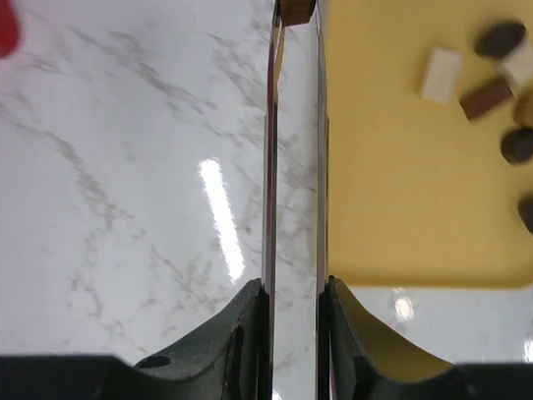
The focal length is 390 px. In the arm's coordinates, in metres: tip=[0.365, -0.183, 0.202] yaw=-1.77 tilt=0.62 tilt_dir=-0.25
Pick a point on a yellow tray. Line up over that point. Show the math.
Yellow tray: at (411, 187)
Spot straight below the gripper: (288, 200)
Gap right in the picture ≈ 0.106 m
Gap up in the picture ≈ 0.011 m
Picture right, in the arm's axes = (cos(yaw), sin(yaw)) = (cos(-1.77), sin(-1.77)) = (-0.198, -0.980)
Picture up, in the arm's axes = (-sin(yaw), cos(yaw)) = (0.980, -0.198)
Move = gap right * picture right + gap up * picture up = 0.106 * (-0.198, -0.980) + 0.011 * (0.980, -0.198) = (-0.010, -0.106) m
Target = tip + move = (0.365, -0.183) + (-0.010, -0.106) = (0.355, -0.289) m
Length of the move = sqrt((-0.010)^2 + (-0.106)^2) = 0.106 m
Already lined up (within 0.02 m)? 0.106 >= 0.02, so no
